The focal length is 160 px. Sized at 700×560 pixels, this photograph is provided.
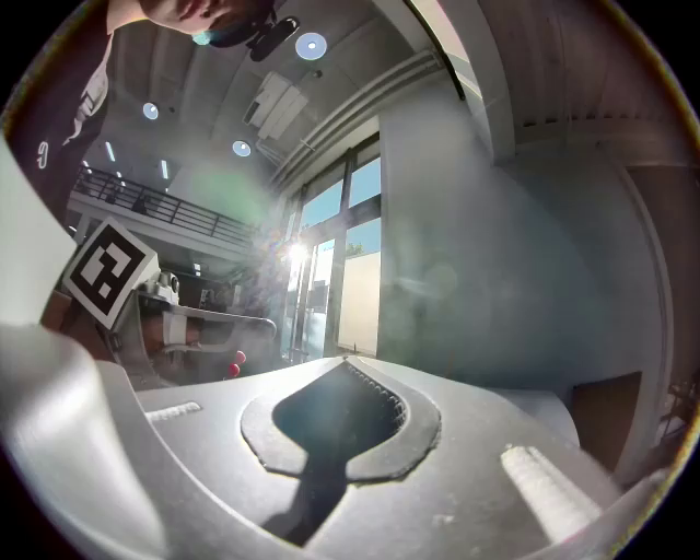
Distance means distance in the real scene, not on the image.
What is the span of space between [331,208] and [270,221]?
2.391 m

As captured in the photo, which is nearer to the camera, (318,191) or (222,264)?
(318,191)

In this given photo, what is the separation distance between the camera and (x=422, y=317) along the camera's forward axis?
119.1 centimetres

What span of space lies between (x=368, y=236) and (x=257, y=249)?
3.740 meters

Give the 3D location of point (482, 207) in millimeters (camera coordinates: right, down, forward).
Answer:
(1022, -546, 1017)

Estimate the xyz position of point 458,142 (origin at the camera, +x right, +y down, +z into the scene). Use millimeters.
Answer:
(1087, -1357, 1202)

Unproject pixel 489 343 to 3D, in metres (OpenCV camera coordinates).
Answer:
(0.893, 0.425, 0.836)

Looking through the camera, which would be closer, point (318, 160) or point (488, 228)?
point (488, 228)

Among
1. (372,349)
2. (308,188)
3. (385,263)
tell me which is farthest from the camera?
(308,188)

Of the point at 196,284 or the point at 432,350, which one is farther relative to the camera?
the point at 196,284

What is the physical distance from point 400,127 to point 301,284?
9.677 ft

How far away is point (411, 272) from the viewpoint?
4.378ft

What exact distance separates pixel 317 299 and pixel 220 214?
4145 mm

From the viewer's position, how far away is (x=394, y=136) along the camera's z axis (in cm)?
183.7

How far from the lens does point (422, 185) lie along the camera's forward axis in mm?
1416

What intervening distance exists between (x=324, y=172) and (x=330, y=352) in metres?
3.981

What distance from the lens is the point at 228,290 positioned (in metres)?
4.309

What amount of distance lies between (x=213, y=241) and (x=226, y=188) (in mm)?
1585

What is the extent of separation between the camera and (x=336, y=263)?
2.441m

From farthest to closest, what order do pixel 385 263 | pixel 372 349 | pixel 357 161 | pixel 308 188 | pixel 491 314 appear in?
pixel 308 188 → pixel 357 161 → pixel 372 349 → pixel 385 263 → pixel 491 314

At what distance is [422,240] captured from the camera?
132.5 cm

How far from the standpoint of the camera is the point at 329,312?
2.286 m

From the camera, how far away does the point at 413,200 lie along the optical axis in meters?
1.454
